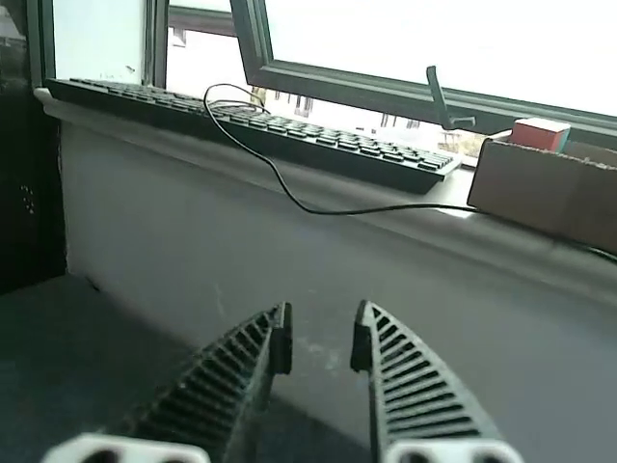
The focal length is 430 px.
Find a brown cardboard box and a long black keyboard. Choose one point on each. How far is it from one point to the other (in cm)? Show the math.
Brown cardboard box: pixel (549, 184), depth ≈ 27.3 cm
Long black keyboard: pixel (252, 126), depth ≈ 37.3 cm
Gap in the image plane ≈ 21.1 cm
Depth gap = 37.3 − 27.3 = 10.0 cm
Straight-line distance = √(gap in the image plane² + depth gap²) = √(21.1² + 10.0²) = 23.3 cm
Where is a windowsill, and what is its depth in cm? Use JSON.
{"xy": [501, 246], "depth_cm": 29.3}
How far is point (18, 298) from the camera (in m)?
0.589
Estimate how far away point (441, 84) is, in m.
0.657
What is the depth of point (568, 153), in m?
0.354
